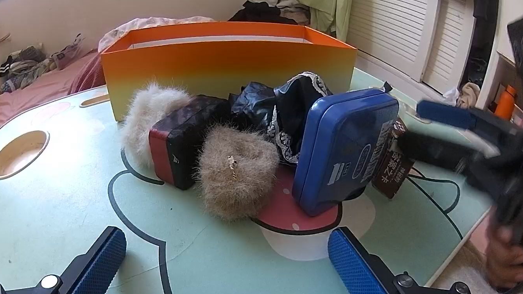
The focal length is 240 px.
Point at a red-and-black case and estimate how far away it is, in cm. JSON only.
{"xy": [188, 142], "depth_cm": 13.3}
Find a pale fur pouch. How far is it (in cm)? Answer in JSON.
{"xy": [153, 122], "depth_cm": 14.2}
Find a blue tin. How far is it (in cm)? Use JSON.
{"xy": [344, 149], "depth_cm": 10.1}
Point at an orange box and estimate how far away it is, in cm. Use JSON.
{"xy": [227, 63], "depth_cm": 19.3}
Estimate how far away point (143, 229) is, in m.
0.12
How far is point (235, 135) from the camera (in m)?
0.14
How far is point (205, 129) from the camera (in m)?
0.14
